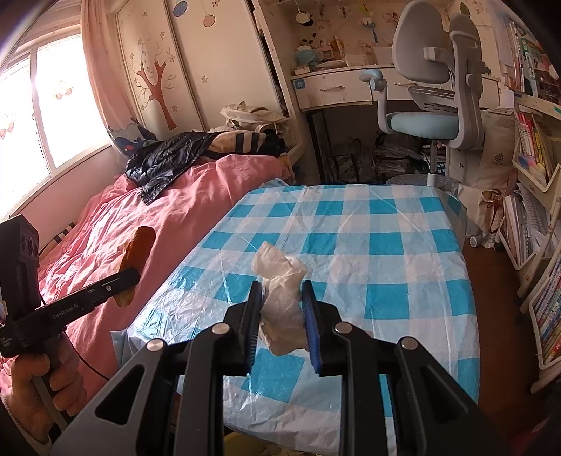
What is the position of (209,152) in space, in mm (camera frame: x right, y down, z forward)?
(-285, -334, 786)

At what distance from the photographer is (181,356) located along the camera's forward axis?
0.063m

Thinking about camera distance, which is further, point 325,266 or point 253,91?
point 253,91

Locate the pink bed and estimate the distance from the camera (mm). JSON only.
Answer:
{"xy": [196, 196], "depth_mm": 563}

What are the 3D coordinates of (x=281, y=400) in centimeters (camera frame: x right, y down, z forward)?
(0.1, 16.1, 16.6)

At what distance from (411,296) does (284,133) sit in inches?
41.38

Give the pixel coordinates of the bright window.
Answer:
(31, 119)

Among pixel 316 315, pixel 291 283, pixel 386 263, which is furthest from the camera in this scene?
pixel 386 263

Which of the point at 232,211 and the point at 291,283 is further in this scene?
the point at 232,211

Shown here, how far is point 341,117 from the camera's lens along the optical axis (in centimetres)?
144.2

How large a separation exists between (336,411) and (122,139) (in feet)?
5.494

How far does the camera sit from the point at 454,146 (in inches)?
18.29

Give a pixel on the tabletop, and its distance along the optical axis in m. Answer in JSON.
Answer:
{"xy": [386, 245], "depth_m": 0.309}

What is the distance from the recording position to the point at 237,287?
0.321 meters

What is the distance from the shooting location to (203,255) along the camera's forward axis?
0.412 m

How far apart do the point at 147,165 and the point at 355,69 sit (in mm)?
1291

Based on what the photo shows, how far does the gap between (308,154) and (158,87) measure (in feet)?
4.114

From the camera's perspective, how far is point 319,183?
1353 mm

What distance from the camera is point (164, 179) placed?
2.328 feet

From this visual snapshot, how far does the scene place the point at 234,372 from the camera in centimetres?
6.2
